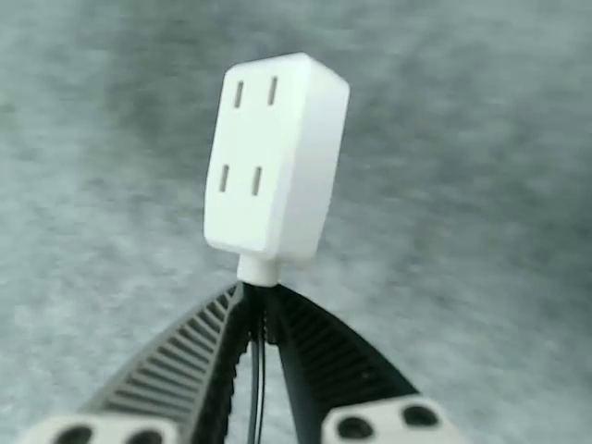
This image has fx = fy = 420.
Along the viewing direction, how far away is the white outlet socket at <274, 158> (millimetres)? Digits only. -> 103
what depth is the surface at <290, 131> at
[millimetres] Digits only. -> 102
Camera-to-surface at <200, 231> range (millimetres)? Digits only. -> 166
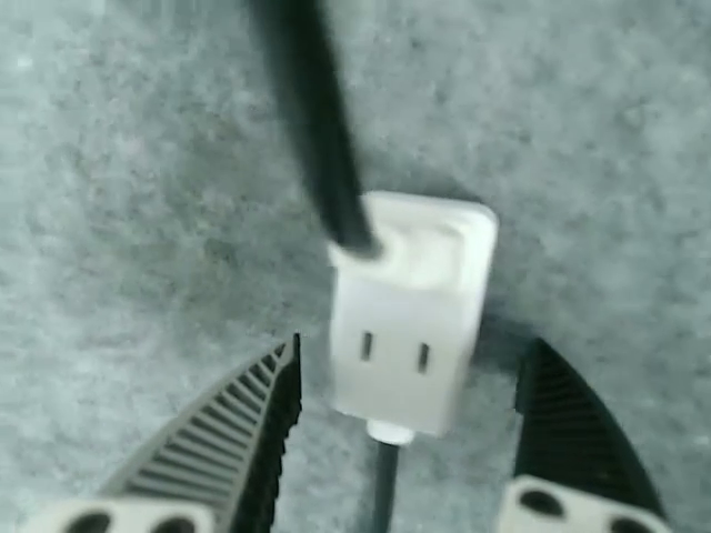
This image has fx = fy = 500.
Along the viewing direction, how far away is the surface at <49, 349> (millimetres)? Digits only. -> 137
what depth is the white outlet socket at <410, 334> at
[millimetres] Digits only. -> 104
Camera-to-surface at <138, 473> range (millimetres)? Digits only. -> 80
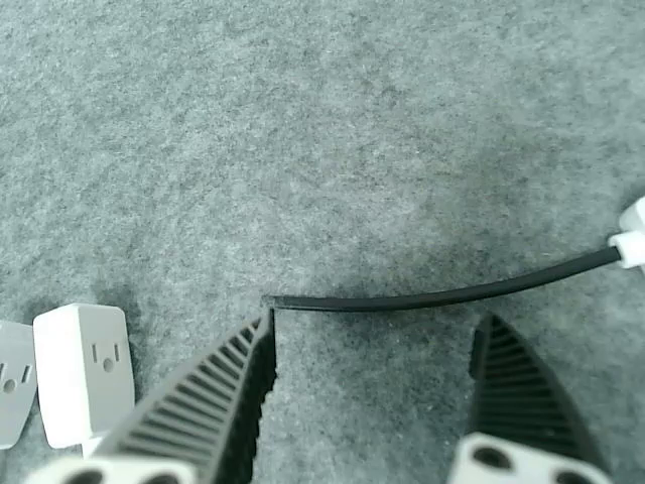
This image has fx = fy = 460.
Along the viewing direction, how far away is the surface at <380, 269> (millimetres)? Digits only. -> 162
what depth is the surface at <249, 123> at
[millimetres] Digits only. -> 191
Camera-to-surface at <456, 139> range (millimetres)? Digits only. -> 169
